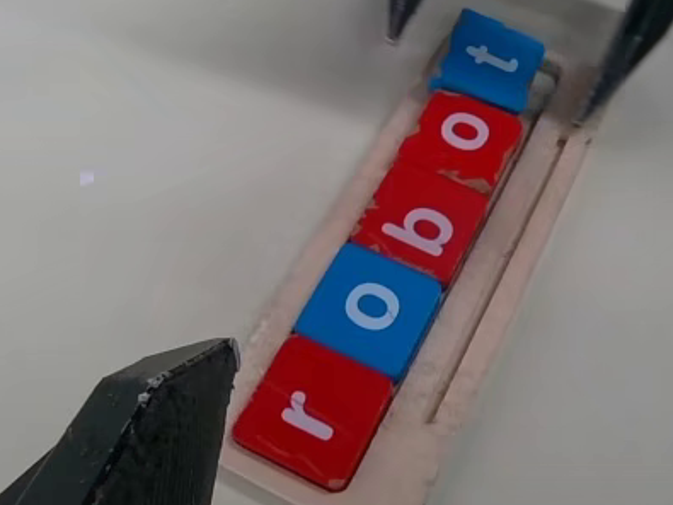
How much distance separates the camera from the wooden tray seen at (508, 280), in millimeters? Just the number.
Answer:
187
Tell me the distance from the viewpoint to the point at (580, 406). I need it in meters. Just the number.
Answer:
0.171
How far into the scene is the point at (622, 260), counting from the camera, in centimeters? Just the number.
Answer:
19.3
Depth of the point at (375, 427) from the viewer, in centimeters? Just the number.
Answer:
16.4
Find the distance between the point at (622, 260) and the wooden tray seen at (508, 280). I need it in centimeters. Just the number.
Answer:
3.7
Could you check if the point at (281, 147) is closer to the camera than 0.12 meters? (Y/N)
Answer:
N
